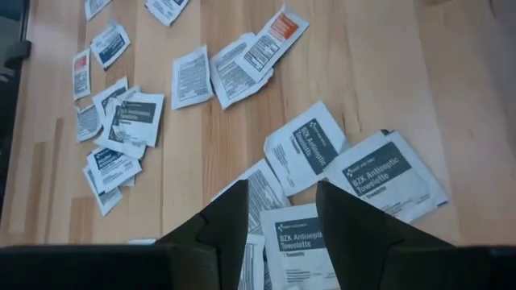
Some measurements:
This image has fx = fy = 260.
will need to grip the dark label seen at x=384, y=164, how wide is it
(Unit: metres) 0.020
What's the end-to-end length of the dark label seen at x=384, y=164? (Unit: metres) 0.036
